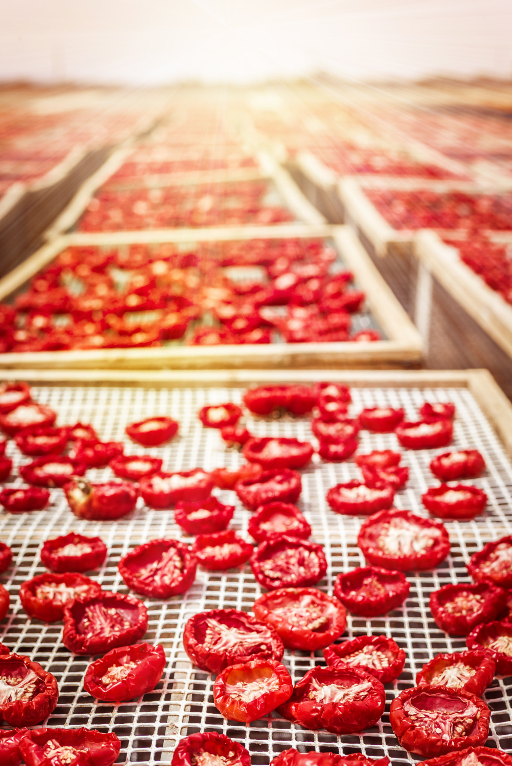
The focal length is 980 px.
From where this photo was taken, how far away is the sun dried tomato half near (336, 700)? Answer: 0.446 m
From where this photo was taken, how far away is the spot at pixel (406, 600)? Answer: 0.532 m
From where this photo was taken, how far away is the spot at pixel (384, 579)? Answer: 0.529 m
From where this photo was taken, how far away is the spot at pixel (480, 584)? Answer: 0.516 m
